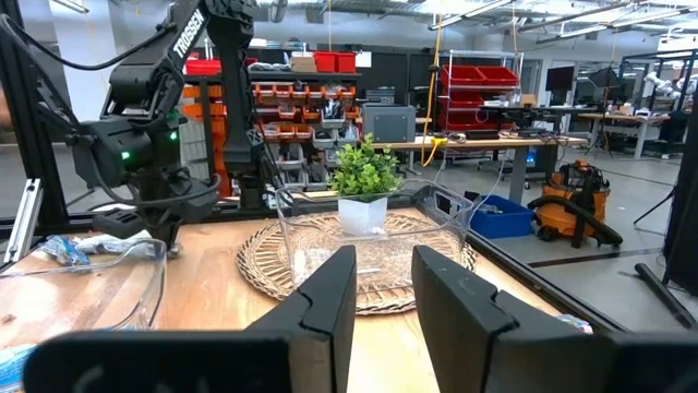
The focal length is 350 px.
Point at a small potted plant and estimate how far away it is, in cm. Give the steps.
Position in the image: (364, 180)
Edges: (338, 192), (397, 177)
Span in pixels = √((397 - 338)² + (192 - 177)²) = 61 px
True span ≈ 10.9 cm
Depth = focal length × true span / span in pixels = 350 × 10.9 / 61 = 62.5 cm
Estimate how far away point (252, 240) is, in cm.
63.5
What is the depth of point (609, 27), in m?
5.24
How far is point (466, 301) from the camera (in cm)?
7.0
